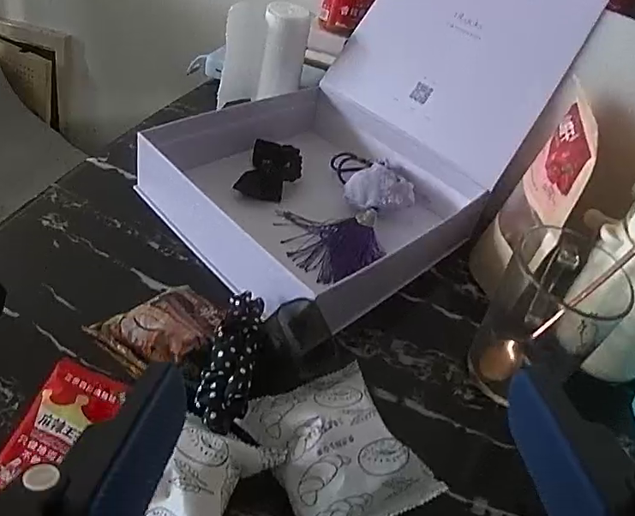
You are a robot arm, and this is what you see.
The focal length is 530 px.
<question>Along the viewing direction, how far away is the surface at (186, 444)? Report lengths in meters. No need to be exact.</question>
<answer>0.25 meters.</answer>
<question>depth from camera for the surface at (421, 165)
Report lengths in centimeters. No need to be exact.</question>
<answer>50 centimeters.</answer>
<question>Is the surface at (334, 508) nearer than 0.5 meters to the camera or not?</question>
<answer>Yes.</answer>
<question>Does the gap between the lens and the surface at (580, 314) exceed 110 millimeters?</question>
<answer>Yes.</answer>
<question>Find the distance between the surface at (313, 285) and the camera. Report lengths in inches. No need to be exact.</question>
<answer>16 inches.</answer>
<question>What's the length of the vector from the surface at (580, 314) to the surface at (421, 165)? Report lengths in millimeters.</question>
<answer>263 millimeters.</answer>
